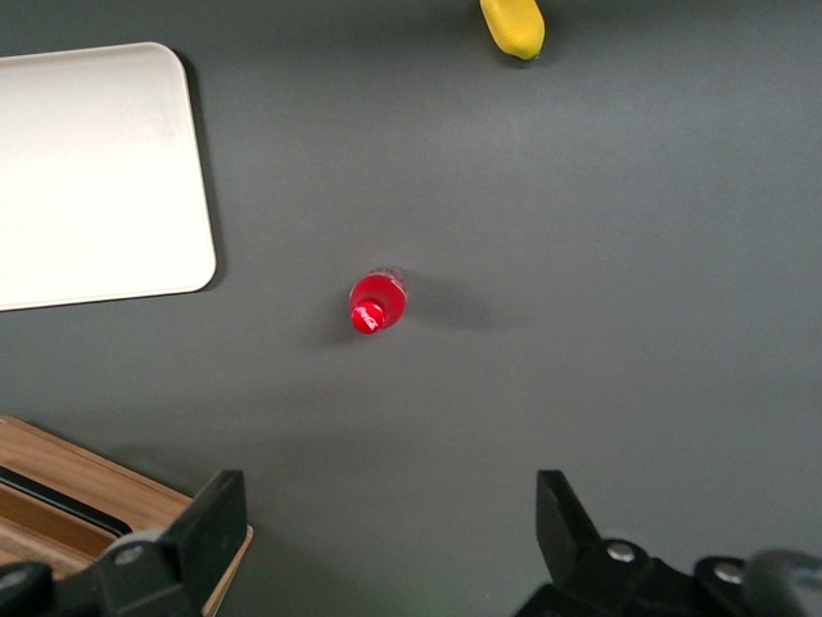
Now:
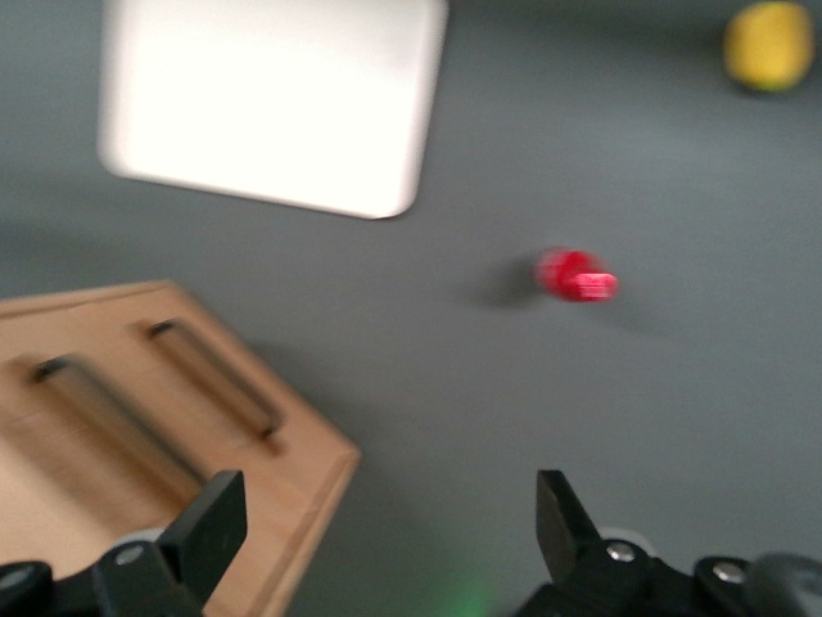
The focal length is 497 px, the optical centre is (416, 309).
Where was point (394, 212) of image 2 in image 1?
[213, 278]
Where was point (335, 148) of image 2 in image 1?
[131, 231]
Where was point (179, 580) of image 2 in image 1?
on the gripper
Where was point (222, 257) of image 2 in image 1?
[53, 373]
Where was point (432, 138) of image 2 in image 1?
[224, 193]
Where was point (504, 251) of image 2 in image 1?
[333, 285]
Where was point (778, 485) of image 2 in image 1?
[682, 436]
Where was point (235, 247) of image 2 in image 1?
[63, 359]
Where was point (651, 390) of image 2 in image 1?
[527, 380]
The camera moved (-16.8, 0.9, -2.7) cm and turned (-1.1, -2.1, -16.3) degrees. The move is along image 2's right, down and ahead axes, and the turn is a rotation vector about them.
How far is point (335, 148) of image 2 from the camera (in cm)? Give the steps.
In image 1: (131, 231)
Lens distortion: small
Without the rotation = (131, 231) rotated by (1.1, 2.1, 16.3) degrees = (187, 150)
Shift in x = 187 - 335 = -148 px
Pixels from centre = 187 - 416 = -229 px
Depth = (focal length * move right - pixels from centre * move ahead) / shift = (497 * (-16.8) - (-229) * (-2.7)) / (-148) = (-8349.6 - 618.3) / (-148) = -8967.9 / (-148) = 60.6 cm
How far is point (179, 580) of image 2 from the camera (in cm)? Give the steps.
In image 1: it moves with the camera, so can't triangulate
Estimated depth ~ 10.7 cm
